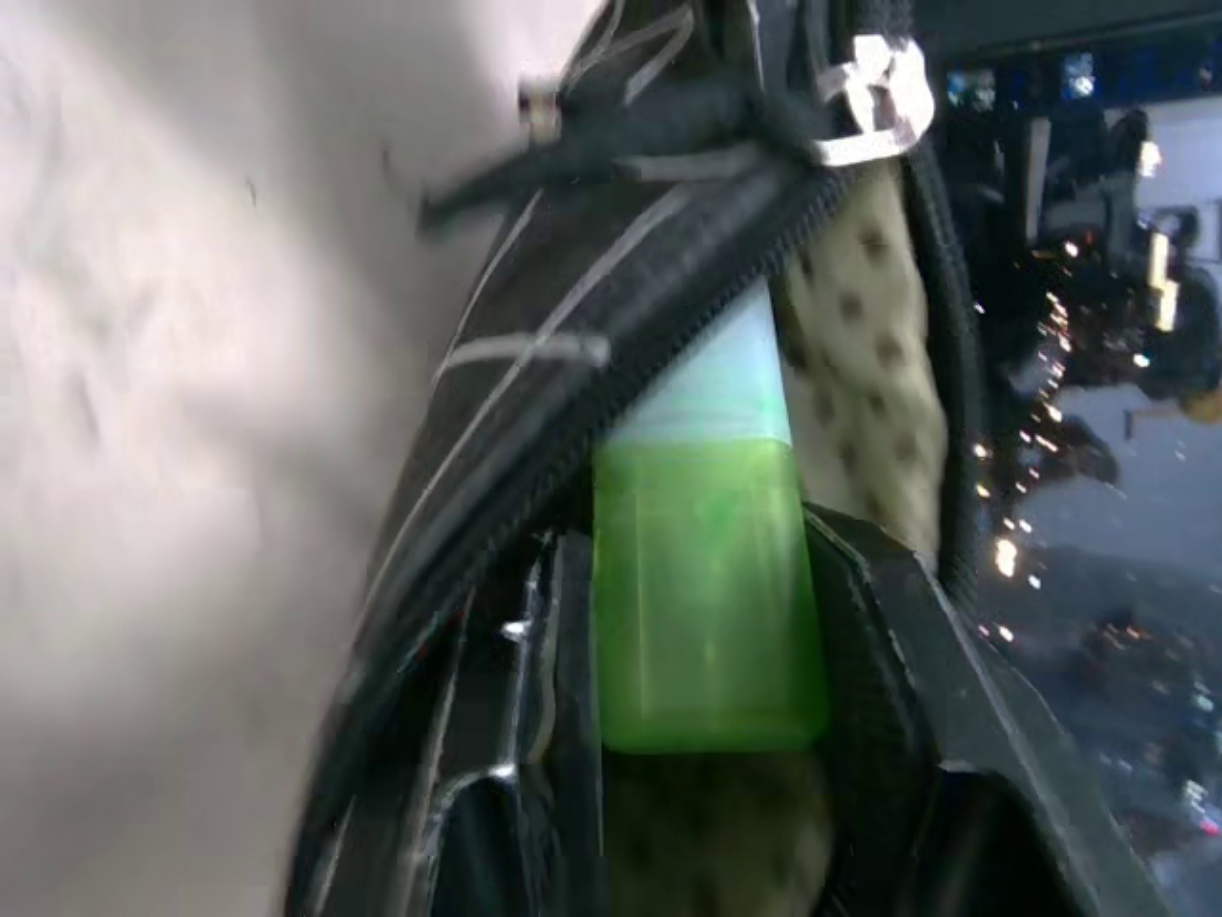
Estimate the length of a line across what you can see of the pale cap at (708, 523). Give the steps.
True size ≈ 2.4 cm
Opposite edges: (594, 534), (803, 515)
Size in the image = √((803 − 594)² + (534 − 515)²) = 210 px
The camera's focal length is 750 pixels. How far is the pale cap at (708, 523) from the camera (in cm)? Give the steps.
Distance from the camera = focal length × true size ÷ size in the image = 750 × 2.4 ÷ 210 = 8.6 cm
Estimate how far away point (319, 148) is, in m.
0.16
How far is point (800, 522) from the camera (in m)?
0.09
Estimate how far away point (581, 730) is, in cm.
6.6
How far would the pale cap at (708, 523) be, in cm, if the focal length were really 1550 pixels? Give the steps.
Distance from the camera = focal length × true size ÷ size in the image = 1550 × 2.4 ÷ 210 = 17.7 cm
